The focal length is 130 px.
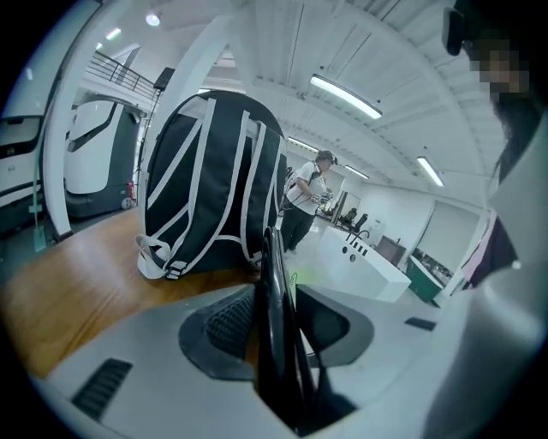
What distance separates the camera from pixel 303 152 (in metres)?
4.376

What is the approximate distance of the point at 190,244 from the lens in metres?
0.223

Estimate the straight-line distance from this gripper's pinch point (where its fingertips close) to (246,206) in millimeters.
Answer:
189

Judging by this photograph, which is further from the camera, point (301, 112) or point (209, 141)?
point (301, 112)

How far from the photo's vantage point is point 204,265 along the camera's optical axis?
0.935ft

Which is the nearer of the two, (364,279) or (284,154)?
(284,154)

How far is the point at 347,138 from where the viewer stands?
3.035m

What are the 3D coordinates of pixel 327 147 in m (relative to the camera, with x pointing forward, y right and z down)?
(3.859, 1.723, -2.508)

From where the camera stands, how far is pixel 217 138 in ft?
0.594

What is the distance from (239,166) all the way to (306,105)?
340.2 centimetres

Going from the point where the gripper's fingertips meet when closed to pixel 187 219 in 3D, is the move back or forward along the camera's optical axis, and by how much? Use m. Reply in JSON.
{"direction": "forward", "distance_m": 0.093}

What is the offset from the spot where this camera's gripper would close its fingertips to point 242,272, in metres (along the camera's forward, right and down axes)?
(0.240, -0.104, 0.092)

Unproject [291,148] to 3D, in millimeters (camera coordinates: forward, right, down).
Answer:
(4361, 555, -2656)

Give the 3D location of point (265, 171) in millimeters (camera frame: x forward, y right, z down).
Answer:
(268, -23, -108)

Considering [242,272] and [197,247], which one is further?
[242,272]

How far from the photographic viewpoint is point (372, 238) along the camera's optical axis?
4.232m

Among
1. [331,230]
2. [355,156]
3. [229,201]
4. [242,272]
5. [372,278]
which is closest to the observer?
[229,201]

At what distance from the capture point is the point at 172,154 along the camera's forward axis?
0.160m

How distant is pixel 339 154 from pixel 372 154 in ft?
3.687

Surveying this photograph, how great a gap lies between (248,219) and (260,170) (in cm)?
10.8

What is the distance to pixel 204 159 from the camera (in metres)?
0.183

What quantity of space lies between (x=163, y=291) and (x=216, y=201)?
221mm

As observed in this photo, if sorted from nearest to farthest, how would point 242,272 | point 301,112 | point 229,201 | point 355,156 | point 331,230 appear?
point 229,201, point 242,272, point 331,230, point 301,112, point 355,156

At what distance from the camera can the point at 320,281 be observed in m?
1.621

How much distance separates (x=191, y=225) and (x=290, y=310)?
21.2 centimetres

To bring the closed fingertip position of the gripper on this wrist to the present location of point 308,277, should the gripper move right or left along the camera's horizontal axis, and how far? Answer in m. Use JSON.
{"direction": "right", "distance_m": 0.424}

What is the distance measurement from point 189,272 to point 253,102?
39.9 centimetres
